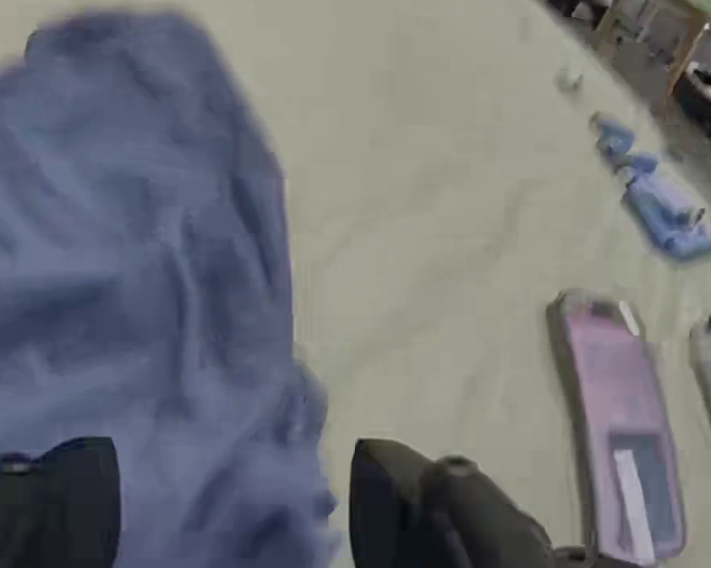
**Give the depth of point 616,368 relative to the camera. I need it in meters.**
0.272 meters

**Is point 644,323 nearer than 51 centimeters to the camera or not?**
Yes

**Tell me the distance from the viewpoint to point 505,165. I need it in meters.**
0.372 meters

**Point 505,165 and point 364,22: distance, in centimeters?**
21.8 centimeters

